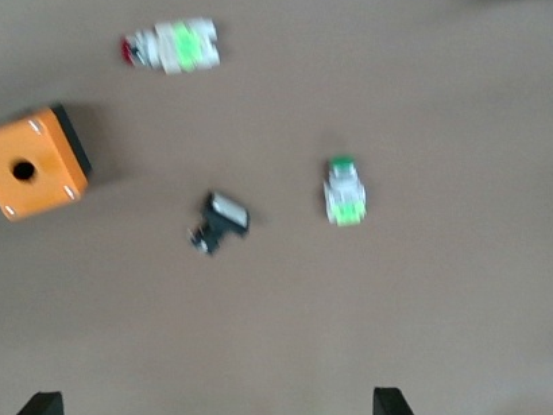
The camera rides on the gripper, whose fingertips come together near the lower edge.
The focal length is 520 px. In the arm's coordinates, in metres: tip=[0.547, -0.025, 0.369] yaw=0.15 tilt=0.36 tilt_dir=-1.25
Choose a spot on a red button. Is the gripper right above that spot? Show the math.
Red button: pixel (127, 50)
Where the gripper would land: (217, 101)
Error right in the picture: about -0.078 m
Error up in the picture: about 0.052 m
Picture right, in the arm's axes = (cos(yaw), sin(yaw)) = (cos(0.15), sin(0.15)) = (0.989, 0.149)
Picture up, in the arm's axes = (-sin(yaw), cos(yaw)) = (-0.149, 0.989)
Move = error right * picture right + error up * picture up = -0.078 * (0.989, 0.149) + 0.052 * (-0.149, 0.989) = (-0.085, 0.040) m
New position = tip + move = (0.547, -0.025) + (-0.085, 0.040) = (0.462, 0.015) m
Length of the move = sqrt((-0.085)^2 + 0.040^2) = 0.094 m
Lined up (within 0.02 m)? 0.094 >= 0.02, so no
